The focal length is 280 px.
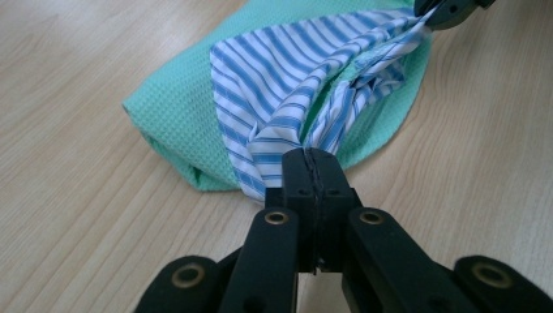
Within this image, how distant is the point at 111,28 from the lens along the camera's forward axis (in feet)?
0.716

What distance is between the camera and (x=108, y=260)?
139 mm

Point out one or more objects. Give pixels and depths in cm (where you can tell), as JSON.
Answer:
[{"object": "striped cloth", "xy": [294, 91]}, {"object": "green cloth", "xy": [176, 103], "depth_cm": 13.9}]

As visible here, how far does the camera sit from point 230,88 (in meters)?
0.143

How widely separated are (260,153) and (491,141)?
4.66 inches

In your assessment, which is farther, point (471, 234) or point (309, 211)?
point (471, 234)

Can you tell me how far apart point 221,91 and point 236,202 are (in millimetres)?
57

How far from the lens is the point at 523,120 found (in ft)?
0.478

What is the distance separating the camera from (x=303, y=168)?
91 millimetres

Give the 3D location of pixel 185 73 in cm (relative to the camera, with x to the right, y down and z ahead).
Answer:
(-4.7, -4.3, 14.6)

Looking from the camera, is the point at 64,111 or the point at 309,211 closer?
the point at 309,211

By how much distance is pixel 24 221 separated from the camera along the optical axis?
0.505ft

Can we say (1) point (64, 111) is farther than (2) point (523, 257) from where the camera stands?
Yes

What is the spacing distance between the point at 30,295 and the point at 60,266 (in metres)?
0.017

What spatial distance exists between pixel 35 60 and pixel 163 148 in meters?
0.154

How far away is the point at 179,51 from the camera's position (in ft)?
0.648

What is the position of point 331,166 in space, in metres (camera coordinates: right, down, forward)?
(0.018, 0.003, 0.090)

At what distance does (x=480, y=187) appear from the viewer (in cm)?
13.4
